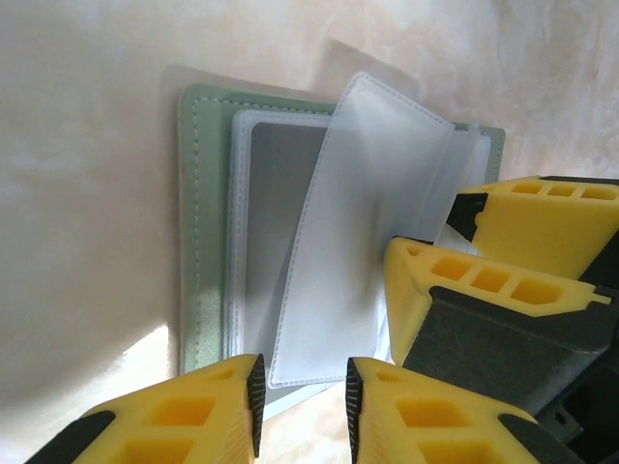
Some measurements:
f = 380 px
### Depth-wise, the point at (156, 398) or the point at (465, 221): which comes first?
The point at (156, 398).

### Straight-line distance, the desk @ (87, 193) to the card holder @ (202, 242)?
0.030m.

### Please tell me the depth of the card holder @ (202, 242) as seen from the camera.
0.103m.

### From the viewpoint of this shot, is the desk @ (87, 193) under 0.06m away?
No.

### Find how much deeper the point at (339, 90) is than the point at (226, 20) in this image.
0.027m.

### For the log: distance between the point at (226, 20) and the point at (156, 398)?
0.085m.

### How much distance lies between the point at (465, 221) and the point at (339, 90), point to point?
0.085m.

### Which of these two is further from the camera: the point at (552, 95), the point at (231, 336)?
The point at (552, 95).

